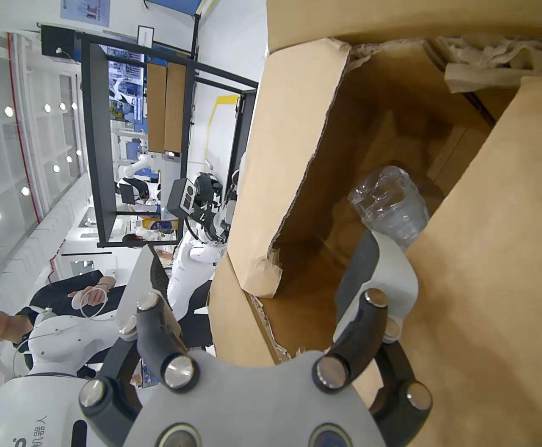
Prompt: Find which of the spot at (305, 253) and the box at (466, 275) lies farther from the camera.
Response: The spot at (305, 253)

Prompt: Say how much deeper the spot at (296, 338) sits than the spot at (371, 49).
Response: 9.4 cm

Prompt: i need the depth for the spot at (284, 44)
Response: 16.5 cm

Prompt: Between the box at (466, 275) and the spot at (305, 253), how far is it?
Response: 23.8 cm

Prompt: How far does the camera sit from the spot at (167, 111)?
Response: 71.6 cm

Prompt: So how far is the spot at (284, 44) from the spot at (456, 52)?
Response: 13.5 cm

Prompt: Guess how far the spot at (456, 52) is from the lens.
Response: 7.9 cm

